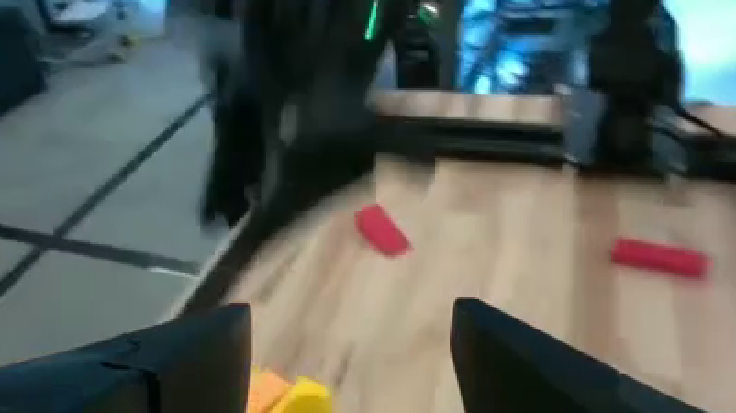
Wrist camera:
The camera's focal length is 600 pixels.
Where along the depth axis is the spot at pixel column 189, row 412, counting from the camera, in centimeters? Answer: Estimated at 7 cm.
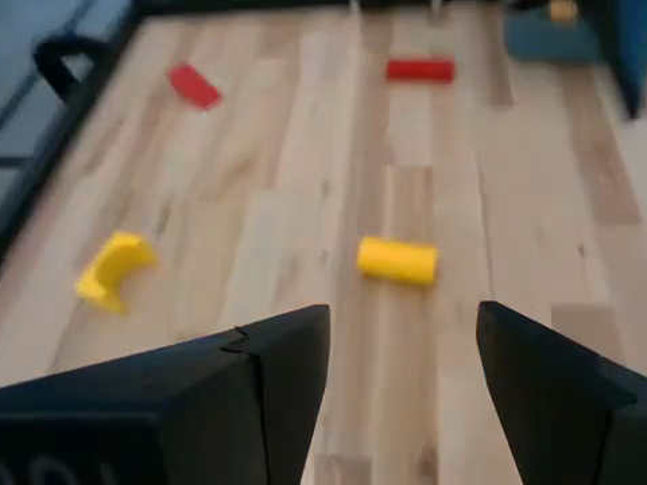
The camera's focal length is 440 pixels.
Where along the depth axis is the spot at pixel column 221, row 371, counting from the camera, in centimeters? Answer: Estimated at 6 cm.
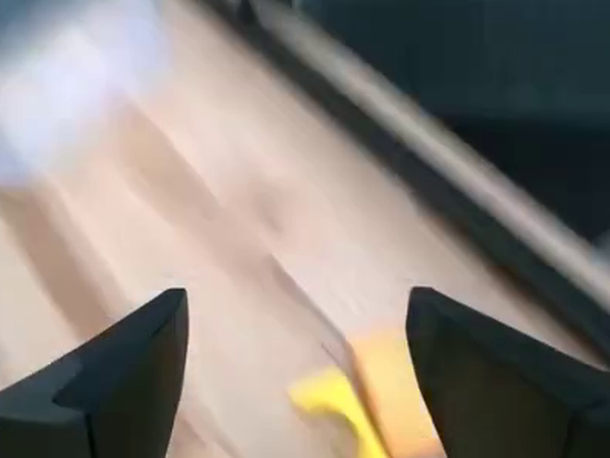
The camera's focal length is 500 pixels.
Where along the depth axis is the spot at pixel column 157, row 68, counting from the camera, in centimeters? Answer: Estimated at 39 cm.
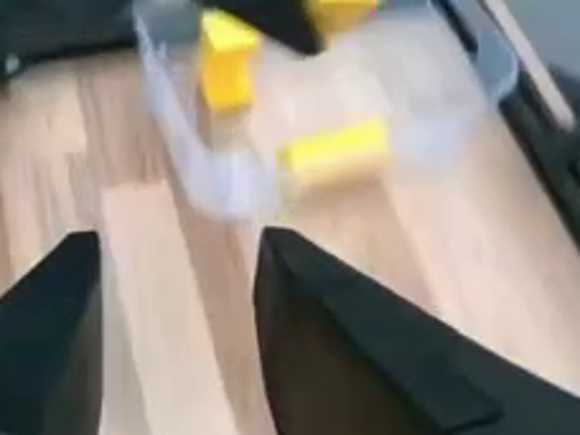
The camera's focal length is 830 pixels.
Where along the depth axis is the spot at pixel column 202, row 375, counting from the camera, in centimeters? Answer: Estimated at 46 cm.
